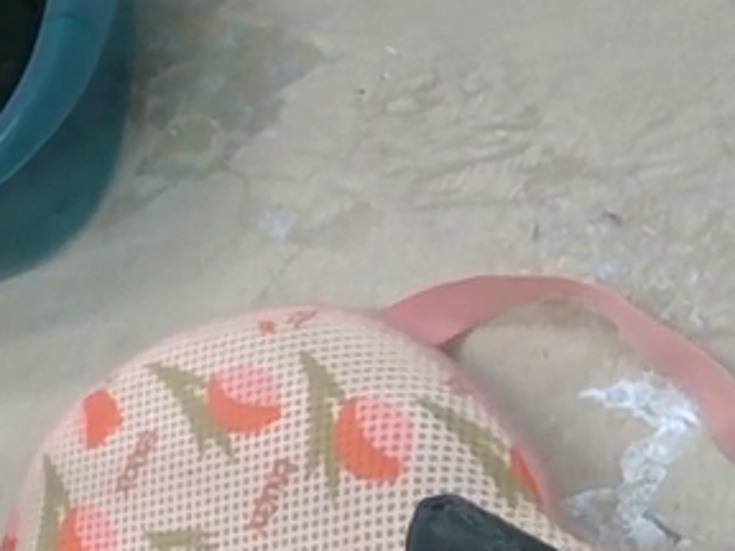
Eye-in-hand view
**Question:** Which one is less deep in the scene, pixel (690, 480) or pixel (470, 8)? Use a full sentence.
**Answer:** Between pixel (690, 480) and pixel (470, 8), the one more in the foreground is pixel (690, 480).

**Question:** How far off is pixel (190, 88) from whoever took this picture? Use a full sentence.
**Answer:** Along the camera's viewing axis, pixel (190, 88) is 49.3 centimeters out.

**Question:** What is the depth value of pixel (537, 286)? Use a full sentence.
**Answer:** Measured from the camera, pixel (537, 286) is 37.8 centimeters away.

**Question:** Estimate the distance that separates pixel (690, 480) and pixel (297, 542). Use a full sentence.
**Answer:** The direct distance between pixel (690, 480) and pixel (297, 542) works out to 10.9 centimeters.

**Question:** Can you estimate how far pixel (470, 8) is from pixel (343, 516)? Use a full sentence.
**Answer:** In the real scene, pixel (343, 516) and pixel (470, 8) are separated by 22.3 centimeters, point to point.

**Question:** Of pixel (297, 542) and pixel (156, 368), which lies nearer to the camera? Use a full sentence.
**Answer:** When pixel (297, 542) and pixel (156, 368) are compared by distance to the camera, the closer is pixel (297, 542).

